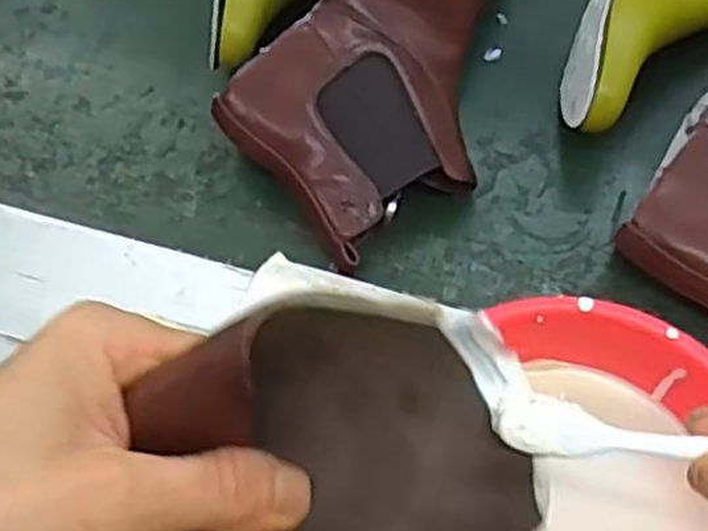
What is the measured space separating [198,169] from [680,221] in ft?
1.080

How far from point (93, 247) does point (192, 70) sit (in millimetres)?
193

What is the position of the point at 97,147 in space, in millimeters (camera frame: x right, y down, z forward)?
(-190, -87, 623)

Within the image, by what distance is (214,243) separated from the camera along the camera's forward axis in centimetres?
56.9

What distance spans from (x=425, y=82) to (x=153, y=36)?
24.6cm

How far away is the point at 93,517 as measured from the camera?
0.725 feet

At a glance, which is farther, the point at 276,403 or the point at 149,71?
the point at 149,71

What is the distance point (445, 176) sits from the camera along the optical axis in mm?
547

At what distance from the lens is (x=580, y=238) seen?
557 millimetres

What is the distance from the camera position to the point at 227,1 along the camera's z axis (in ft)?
1.922

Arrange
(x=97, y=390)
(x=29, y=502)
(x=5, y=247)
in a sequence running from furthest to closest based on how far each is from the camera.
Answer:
(x=5, y=247) > (x=97, y=390) > (x=29, y=502)

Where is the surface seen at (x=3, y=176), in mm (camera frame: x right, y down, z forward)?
(-254, -65, 614)

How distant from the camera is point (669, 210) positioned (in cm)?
51.1

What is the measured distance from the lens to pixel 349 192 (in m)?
0.542

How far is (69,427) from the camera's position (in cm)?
23.3

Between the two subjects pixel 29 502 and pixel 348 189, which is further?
pixel 348 189

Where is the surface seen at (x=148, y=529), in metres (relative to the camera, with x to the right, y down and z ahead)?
(-0.055, 0.070, 0.226)

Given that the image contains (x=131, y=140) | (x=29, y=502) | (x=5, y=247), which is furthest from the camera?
(x=131, y=140)

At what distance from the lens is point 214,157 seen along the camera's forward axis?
0.612 metres

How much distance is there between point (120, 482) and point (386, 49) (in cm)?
40.9

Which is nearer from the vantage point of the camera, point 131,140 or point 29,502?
point 29,502

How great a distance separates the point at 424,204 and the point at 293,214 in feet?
0.297

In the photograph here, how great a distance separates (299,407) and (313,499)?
2.9cm
